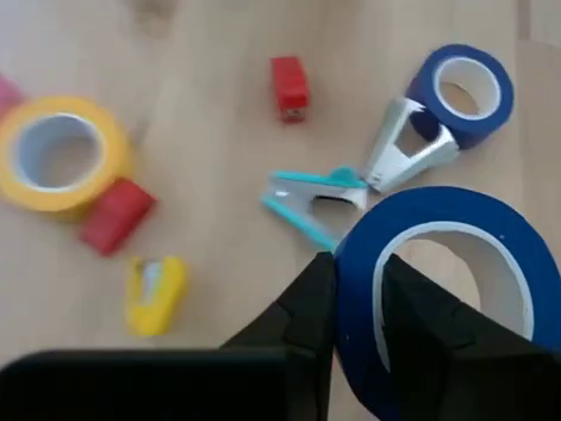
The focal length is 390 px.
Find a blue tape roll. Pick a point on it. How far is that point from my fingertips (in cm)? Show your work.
Where the fingertips would meet: at (359, 271), depth ~ 10.9 cm
Blue tape roll: at (457, 63), depth ~ 23.7 cm
Ahead = object depth - fingertip depth = 23.7 - 10.9 = 12.8 cm
Right of the fingertips ~ 7.3 cm
Down from the fingertips ~ -10.5 cm
Total distance = sqrt(ahead**2 + right**2 + down**2) = sqrt(12.8**2 + 7.3**2 + (-10.5)**2) = 18.1 cm
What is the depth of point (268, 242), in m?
0.215
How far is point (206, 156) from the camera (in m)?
0.223
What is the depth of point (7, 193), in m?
0.180
